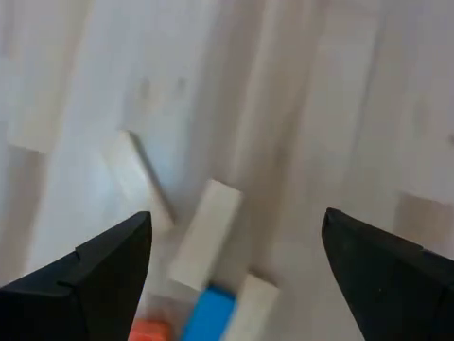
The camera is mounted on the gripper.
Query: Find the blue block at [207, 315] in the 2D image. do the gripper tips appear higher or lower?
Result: higher
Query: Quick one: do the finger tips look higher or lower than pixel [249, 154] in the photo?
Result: lower
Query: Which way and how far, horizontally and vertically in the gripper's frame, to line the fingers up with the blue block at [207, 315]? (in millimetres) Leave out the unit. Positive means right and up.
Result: (-11, -111)
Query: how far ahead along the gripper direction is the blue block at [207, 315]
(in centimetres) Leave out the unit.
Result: 7.0
